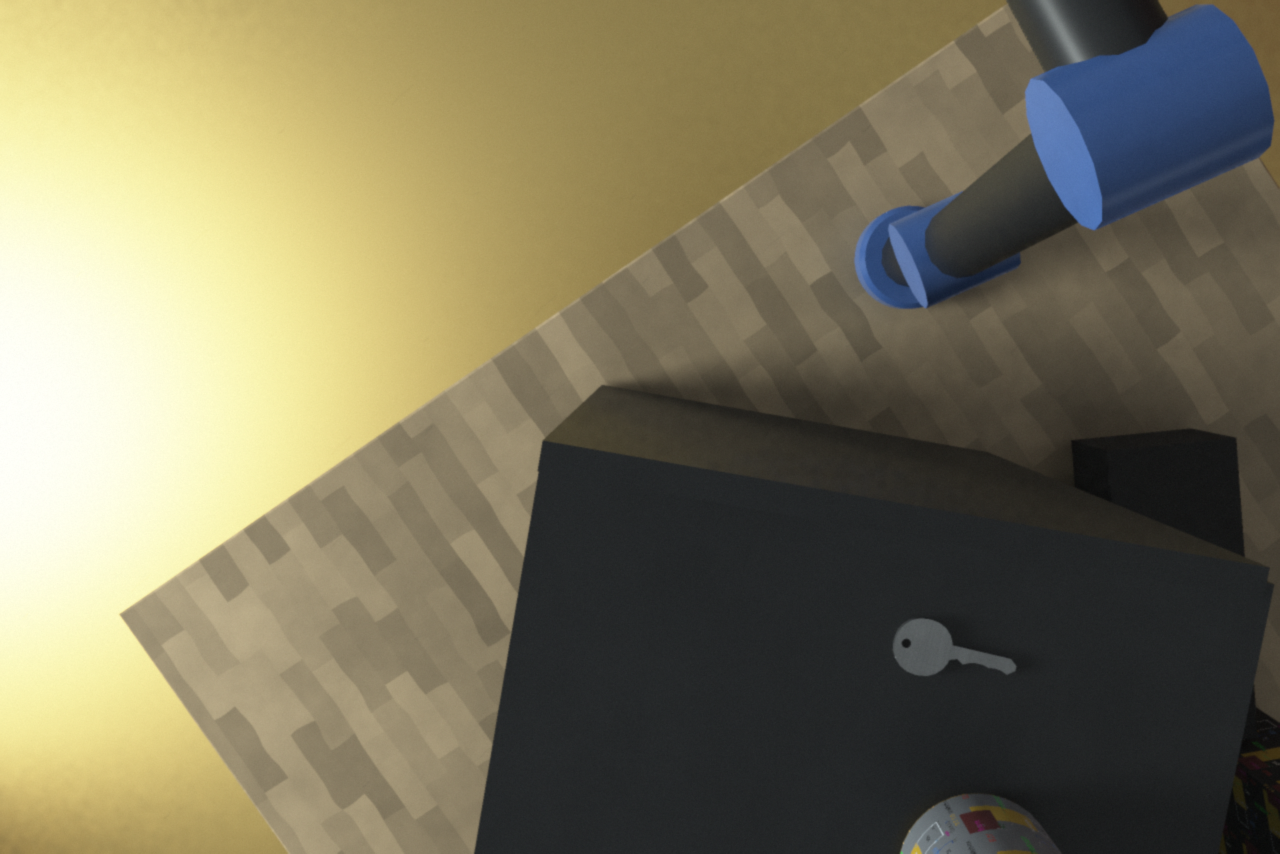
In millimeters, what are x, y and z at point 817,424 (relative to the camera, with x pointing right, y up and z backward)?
(136, 2, -1106)

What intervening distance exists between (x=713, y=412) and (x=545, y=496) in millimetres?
429

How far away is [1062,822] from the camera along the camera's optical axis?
24.16 inches

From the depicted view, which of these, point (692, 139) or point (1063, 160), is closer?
point (1063, 160)

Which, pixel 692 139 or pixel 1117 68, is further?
pixel 692 139

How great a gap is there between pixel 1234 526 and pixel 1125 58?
0.64 m

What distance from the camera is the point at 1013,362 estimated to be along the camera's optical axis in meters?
1.13

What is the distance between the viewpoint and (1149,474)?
104.4 centimetres

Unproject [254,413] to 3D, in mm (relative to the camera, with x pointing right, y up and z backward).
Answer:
(-529, 19, -1984)

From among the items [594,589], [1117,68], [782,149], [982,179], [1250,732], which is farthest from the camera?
[782,149]

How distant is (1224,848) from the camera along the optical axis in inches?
43.32

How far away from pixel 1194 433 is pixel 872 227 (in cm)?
29.0

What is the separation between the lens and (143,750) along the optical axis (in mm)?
2021

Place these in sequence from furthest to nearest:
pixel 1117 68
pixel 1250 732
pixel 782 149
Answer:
pixel 782 149 > pixel 1250 732 > pixel 1117 68

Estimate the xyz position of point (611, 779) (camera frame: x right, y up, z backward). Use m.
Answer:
(-0.012, -0.150, -0.616)

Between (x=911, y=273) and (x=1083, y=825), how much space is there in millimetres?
415

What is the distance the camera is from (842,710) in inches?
24.10

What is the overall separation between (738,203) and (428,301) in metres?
0.92

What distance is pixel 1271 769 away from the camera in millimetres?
1012

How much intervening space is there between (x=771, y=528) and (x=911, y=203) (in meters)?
0.58

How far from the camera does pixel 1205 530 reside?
1.05 metres

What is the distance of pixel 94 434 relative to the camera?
6.529ft

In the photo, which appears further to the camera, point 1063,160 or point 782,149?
point 782,149
